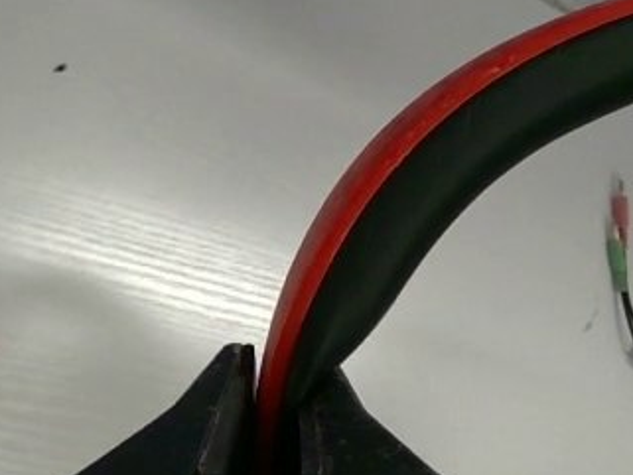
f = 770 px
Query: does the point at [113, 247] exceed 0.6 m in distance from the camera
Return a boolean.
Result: False
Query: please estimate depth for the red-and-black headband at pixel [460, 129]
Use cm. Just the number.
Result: 11.3
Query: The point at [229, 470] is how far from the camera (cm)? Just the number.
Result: 8.9
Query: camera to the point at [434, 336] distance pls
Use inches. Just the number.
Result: 16.3
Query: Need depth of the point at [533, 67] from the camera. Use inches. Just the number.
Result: 4.4
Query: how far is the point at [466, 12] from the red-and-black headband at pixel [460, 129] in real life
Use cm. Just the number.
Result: 36.7
